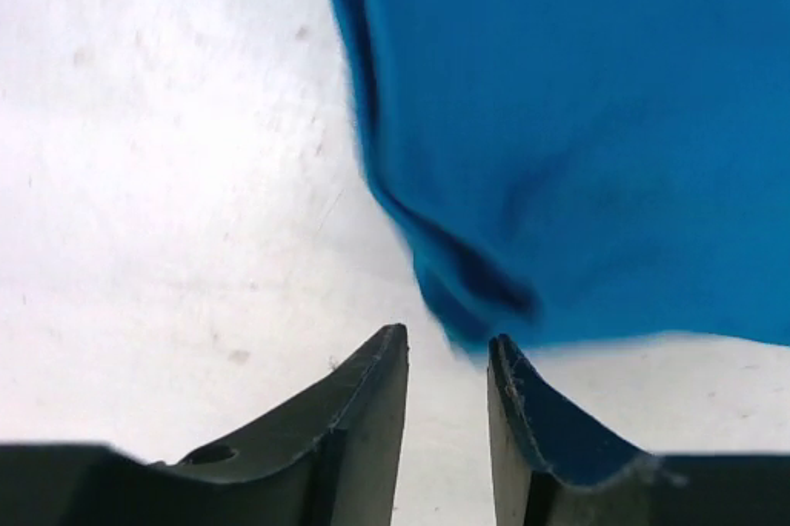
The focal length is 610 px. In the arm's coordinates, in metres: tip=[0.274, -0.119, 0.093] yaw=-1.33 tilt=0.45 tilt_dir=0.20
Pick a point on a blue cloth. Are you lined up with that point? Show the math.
Blue cloth: at (650, 114)
Going straight down, the gripper lands at: (451, 230)
Error right in the picture ≈ 0.066 m
Error up in the picture ≈ 0.042 m
Picture right, in the arm's axes = (cos(yaw), sin(yaw)) = (cos(-1.33), sin(-1.33)) = (0.238, -0.971)
Picture up, in the arm's axes = (-sin(yaw), cos(yaw)) = (0.971, 0.238)
Move = error right * picture right + error up * picture up = 0.066 * (0.238, -0.971) + 0.042 * (0.971, 0.238) = (0.056, -0.054) m
Target = tip + move = (0.274, -0.119) + (0.056, -0.054) = (0.330, -0.173) m
Length of the move = sqrt(0.056^2 + (-0.054)^2) = 0.078 m
Lined up (within 0.02 m)? 0.078 >= 0.02, so no
